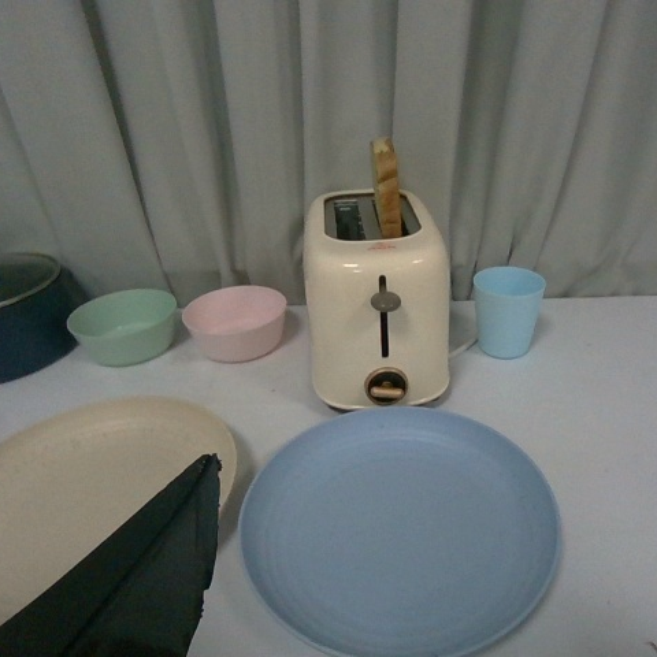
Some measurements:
The blue plate located at <400, 526> lies ahead of the gripper tips, along the gripper axis, by 20.2cm.
Along the gripper's own axes, the beige plate located at <67, 501> is offset from the fingertips by 25.4cm left, 26.1cm down and 23.0cm forward.
Viewed through the wrist-mounted camera, the blue plate located at <400, 526> is displaced vertically from the gripper's boresight by 25.4cm down.
